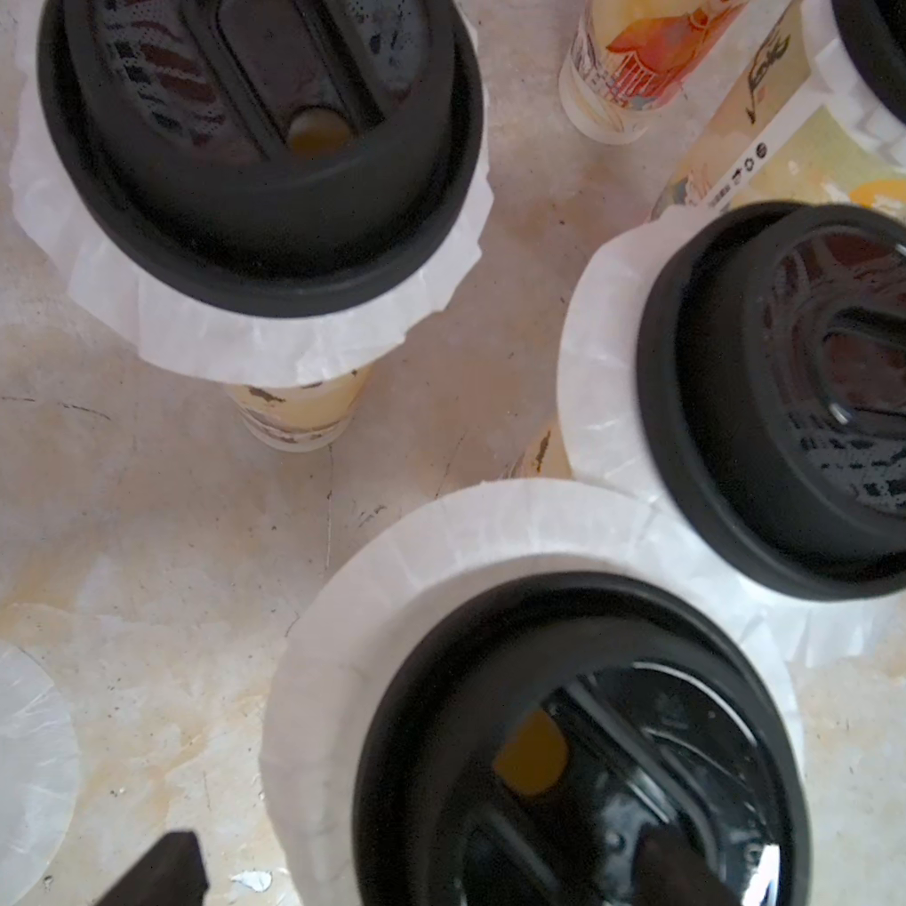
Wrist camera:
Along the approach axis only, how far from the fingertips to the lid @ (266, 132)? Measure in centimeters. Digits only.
6.4

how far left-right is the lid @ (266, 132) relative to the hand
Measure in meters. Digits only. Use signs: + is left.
+0.027

